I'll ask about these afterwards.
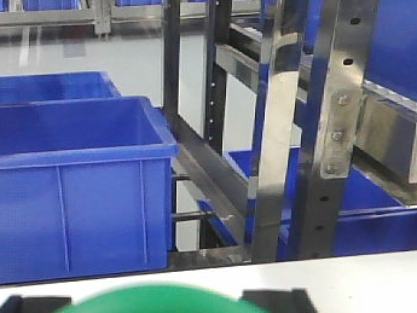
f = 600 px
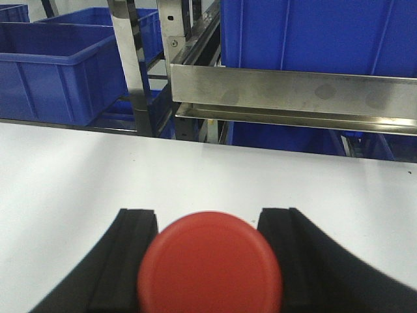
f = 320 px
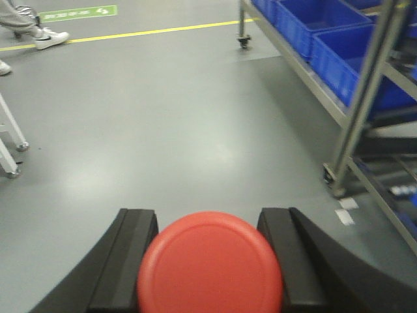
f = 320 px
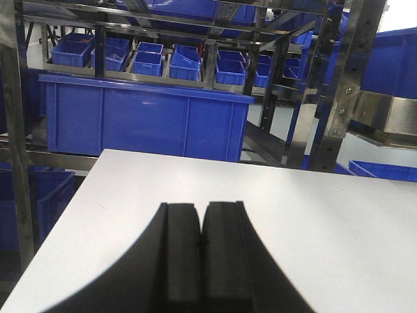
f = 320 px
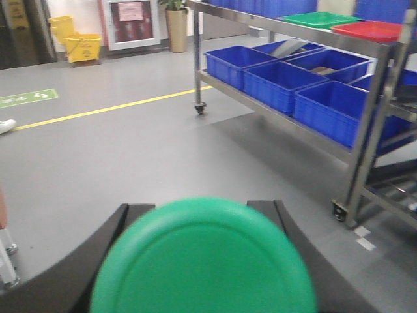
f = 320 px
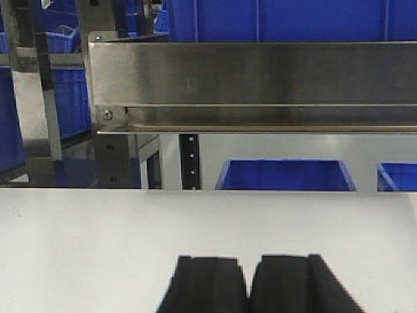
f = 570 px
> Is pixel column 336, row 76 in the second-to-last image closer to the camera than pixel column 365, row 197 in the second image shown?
no
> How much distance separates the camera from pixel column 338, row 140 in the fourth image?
779 millimetres
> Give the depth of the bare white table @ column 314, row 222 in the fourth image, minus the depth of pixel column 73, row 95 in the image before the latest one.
-2533 millimetres
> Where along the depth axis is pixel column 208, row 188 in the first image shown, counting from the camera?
1104 millimetres
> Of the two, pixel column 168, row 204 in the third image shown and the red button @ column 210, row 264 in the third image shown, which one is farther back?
pixel column 168, row 204 in the third image shown
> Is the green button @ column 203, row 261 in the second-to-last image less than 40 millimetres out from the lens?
no
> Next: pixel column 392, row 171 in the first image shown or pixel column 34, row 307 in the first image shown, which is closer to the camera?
pixel column 34, row 307 in the first image shown
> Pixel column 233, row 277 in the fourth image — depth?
77 millimetres
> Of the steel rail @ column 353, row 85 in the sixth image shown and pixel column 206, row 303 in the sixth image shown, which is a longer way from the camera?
the steel rail @ column 353, row 85 in the sixth image shown
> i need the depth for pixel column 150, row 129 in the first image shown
842 millimetres
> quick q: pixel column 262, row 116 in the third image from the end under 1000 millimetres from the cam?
no
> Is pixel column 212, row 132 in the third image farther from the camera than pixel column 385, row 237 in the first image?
yes
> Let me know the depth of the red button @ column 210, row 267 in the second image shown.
84 millimetres
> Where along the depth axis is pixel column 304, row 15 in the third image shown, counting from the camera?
1866 millimetres
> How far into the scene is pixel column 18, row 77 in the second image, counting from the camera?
738 millimetres
